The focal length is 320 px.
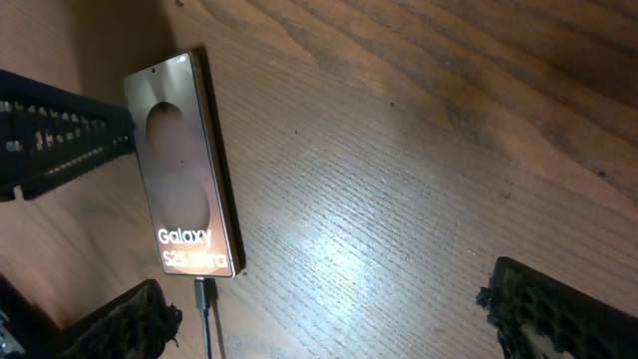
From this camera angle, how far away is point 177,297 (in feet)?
0.893

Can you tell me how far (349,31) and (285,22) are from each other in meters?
0.041

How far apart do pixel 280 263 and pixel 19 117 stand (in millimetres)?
174

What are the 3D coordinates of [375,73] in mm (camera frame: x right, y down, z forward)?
(33, -58, 179)

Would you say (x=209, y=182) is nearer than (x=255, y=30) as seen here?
No

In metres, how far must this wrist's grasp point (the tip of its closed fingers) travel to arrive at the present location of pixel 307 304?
0.138

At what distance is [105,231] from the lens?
0.296 meters

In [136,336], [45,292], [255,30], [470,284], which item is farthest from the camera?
[45,292]

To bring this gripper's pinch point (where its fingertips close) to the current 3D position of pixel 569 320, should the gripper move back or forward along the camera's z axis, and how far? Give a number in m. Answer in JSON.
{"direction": "back", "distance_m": 0.029}

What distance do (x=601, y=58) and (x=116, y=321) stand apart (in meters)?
0.202

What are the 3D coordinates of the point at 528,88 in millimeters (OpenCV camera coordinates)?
(101, -43, 153)

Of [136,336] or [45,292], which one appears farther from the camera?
[45,292]

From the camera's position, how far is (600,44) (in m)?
0.140

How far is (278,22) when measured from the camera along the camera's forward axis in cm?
19.7

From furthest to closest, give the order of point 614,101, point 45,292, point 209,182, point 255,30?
point 45,292 > point 209,182 > point 255,30 > point 614,101

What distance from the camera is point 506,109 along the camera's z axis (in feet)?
0.517

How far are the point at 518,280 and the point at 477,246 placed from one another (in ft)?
0.332

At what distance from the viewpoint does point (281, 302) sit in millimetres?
230

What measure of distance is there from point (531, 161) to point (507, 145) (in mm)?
13

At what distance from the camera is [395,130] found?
7.09 inches

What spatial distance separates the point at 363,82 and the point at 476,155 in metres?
0.072

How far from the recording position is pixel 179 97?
22.2cm

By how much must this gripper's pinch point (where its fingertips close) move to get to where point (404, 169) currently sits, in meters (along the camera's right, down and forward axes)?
(0.050, -0.040, 0.087)

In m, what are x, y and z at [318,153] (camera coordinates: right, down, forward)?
(0.001, -0.015, 0.200)

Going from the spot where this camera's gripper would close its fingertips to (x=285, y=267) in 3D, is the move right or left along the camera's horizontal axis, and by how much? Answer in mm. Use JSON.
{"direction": "left", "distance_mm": 21}

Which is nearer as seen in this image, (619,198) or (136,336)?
(136,336)

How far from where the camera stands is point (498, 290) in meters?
0.087
